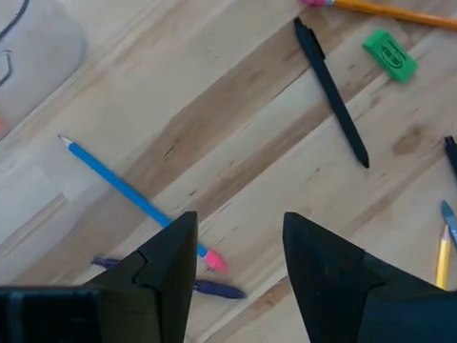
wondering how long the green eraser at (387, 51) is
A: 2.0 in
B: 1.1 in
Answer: A: 2.0 in
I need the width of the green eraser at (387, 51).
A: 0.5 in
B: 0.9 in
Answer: B: 0.9 in
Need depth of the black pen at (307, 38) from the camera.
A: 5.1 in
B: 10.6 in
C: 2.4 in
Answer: B: 10.6 in
